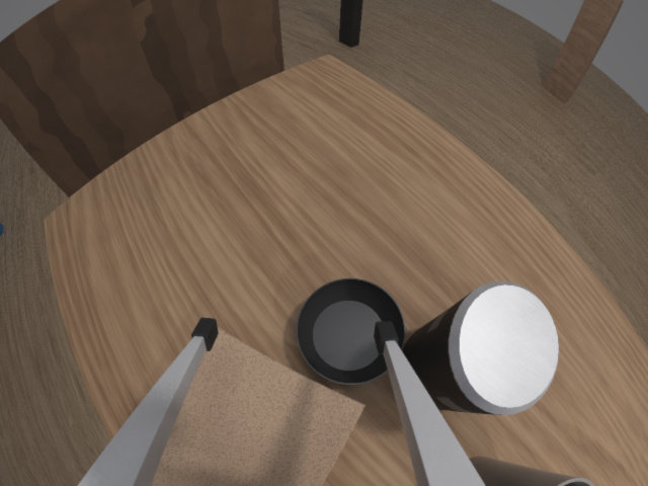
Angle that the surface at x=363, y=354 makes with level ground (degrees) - 0°
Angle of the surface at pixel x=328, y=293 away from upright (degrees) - 26°
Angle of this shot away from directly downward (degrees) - 27°
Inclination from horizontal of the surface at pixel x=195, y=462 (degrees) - 0°
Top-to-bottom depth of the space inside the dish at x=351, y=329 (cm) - 2.2 cm
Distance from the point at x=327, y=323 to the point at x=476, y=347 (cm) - 13.3 cm
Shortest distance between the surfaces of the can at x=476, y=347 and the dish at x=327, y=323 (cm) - 0.4 cm
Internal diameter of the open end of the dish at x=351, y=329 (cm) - 8.0 cm
